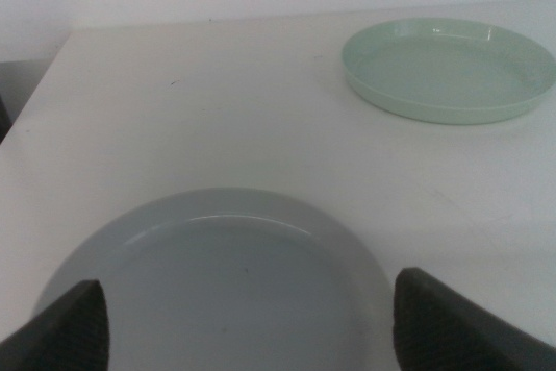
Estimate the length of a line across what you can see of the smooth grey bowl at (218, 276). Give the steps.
True size ≈ 19.5 cm
Opposite edges: (49, 281), (386, 281)
Apparent size = 386 - 49 = 337 px
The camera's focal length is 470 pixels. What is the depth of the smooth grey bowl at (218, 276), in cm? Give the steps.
Depth = focal length · true size / apparent size = 470 · 19.5 / 337 = 27.2 cm
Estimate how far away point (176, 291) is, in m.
0.269
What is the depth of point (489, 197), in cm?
31.8
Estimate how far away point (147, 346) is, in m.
0.244
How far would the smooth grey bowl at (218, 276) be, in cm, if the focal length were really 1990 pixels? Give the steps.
Depth = focal length · true size / apparent size = 1990 · 19.5 / 337 = 115.1 cm
